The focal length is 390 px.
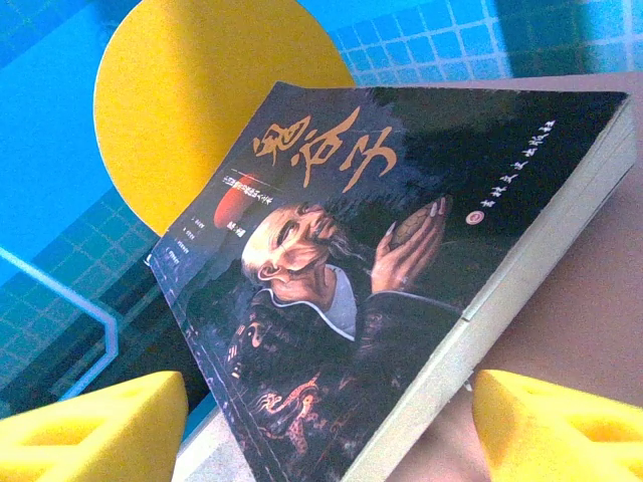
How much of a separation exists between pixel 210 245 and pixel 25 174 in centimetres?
49.3

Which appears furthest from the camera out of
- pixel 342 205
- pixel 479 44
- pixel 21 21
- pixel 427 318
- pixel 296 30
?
pixel 21 21

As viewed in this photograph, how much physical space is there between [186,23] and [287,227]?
17.0 centimetres

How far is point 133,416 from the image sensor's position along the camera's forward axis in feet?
0.23

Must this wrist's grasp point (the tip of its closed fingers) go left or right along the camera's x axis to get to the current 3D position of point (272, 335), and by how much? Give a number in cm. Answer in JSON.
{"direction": "left", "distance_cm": 1.9}

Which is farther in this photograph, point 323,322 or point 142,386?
point 323,322

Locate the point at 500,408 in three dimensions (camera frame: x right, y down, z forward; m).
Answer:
(0.037, 0.034, 0.081)

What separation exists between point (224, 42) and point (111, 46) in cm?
7.1

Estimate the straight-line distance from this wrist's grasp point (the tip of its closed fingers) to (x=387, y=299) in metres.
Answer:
0.04

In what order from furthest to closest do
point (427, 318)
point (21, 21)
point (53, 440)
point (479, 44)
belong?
point (21, 21) → point (479, 44) → point (427, 318) → point (53, 440)

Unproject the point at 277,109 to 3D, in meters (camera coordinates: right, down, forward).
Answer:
(-0.029, -0.086, 0.250)

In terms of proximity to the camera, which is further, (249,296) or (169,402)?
(249,296)

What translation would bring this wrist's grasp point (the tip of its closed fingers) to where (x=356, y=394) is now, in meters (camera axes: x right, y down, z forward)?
(0.008, 0.006, 0.013)

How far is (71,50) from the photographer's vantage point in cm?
52.7

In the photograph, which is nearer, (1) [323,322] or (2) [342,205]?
(1) [323,322]

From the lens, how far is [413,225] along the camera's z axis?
129mm

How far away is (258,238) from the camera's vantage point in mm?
182

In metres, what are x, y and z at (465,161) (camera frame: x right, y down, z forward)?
(0.047, -0.028, 0.130)

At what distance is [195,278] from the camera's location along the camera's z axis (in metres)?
0.20

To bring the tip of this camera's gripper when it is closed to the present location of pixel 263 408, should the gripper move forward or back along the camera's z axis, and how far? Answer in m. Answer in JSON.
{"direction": "forward", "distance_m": 0.029}

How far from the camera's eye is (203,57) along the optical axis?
0.26 meters

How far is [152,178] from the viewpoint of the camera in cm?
26.8

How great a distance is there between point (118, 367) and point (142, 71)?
1.962ft

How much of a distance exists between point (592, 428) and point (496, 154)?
0.08 meters

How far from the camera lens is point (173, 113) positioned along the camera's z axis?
10.34 inches

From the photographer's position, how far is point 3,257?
551mm

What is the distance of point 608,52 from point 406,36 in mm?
210
